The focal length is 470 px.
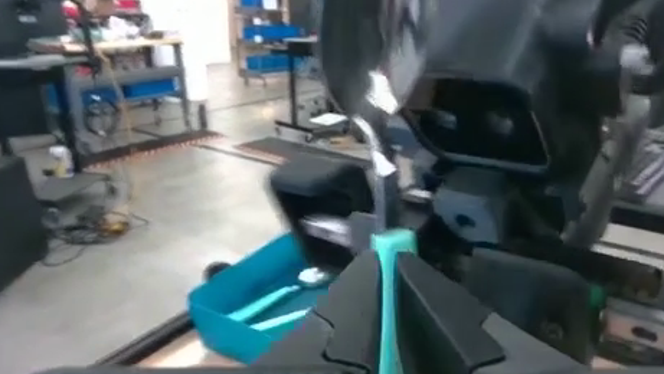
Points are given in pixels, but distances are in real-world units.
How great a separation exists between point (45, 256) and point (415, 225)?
9.863ft

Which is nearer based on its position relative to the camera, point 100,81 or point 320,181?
point 320,181

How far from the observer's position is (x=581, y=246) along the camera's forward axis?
15.8 centimetres

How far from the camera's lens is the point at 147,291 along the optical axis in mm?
2313

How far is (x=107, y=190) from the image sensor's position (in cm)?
356.7

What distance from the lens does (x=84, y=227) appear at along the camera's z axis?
2947mm

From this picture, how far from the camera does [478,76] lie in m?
0.124

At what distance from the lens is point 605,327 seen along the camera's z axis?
13.3 cm

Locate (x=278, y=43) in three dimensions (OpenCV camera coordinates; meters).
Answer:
(-0.570, -1.535, 5.022)

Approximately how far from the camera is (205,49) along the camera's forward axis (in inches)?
229.62

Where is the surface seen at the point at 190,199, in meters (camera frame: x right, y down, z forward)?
(-1.038, 0.091, 3.460)

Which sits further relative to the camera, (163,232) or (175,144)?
(175,144)

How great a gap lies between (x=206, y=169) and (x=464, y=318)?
165.34 inches

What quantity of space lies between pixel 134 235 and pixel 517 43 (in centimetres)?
306.4

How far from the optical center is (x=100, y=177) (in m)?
3.513

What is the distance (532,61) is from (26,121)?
3879mm

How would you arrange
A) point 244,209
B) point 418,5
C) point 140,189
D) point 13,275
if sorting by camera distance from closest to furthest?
point 418,5 < point 13,275 < point 244,209 < point 140,189
